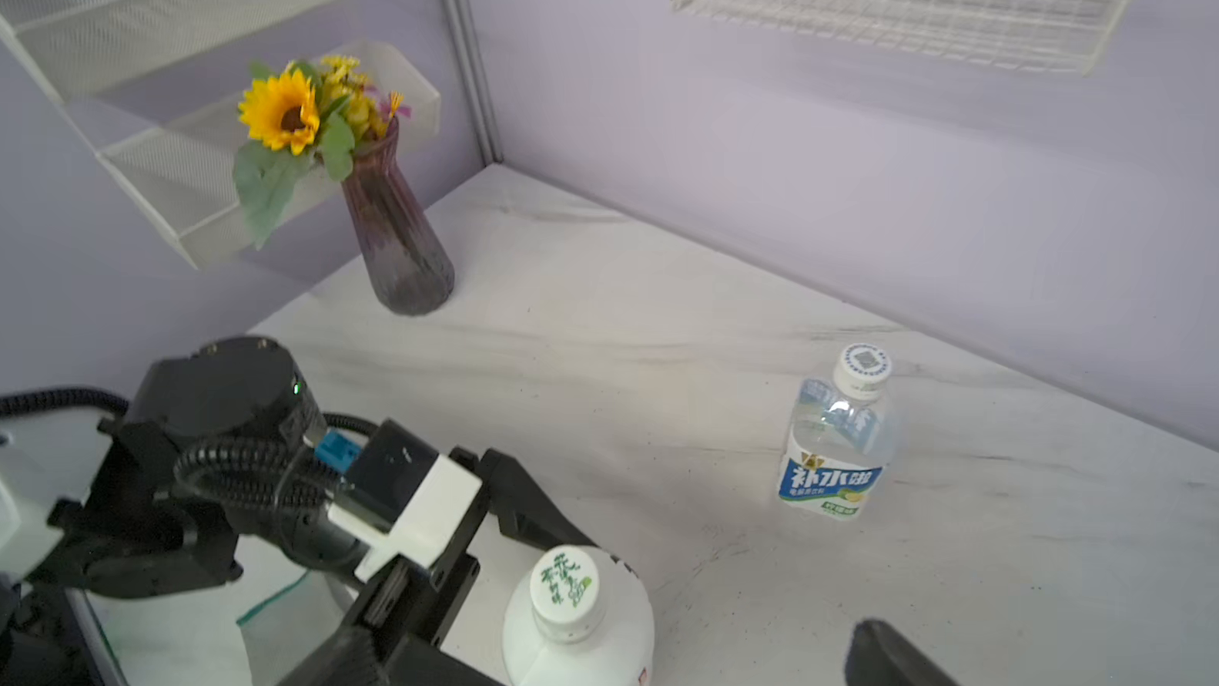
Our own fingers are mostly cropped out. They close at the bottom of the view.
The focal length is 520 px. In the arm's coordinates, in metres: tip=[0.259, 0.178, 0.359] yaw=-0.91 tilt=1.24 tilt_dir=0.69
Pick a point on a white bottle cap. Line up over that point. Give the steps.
White bottle cap: pixel (564, 574)
Spot straight below the gripper: below the image
Gap right in the image ~ -0.027 m
Gap up in the image ~ 0.059 m
Image right, in the arm's axes = (cos(yaw), sin(yaw)) = (cos(-0.91), sin(-0.91)) = (0.614, -0.790)
Image up, in the arm's axes = (-sin(yaw), cos(yaw)) = (0.790, 0.614)
Move = gap right * image right + gap up * image up = -0.027 * (0.614, -0.790) + 0.059 * (0.790, 0.614) = (0.030, 0.058) m
New position = tip + move = (0.259, 0.178) + (0.030, 0.058) = (0.289, 0.236) m
Distance to move = sqrt(0.030**2 + 0.058**2) = 0.065 m
Already lined up (within 0.02 m)? 0.065 >= 0.02, so no
